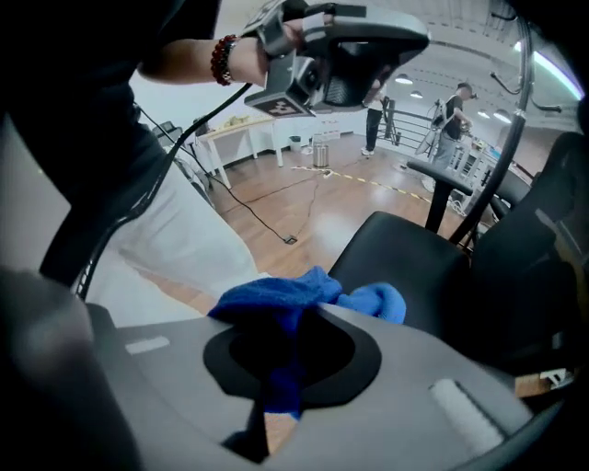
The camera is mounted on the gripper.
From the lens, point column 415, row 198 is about 134.2 cm away.
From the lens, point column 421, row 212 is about 117.8 cm away.
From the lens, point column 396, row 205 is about 129.7 cm away.
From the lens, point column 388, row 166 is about 194.5 cm away.
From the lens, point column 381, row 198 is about 140.2 cm away.
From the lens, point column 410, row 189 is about 145.2 cm away.
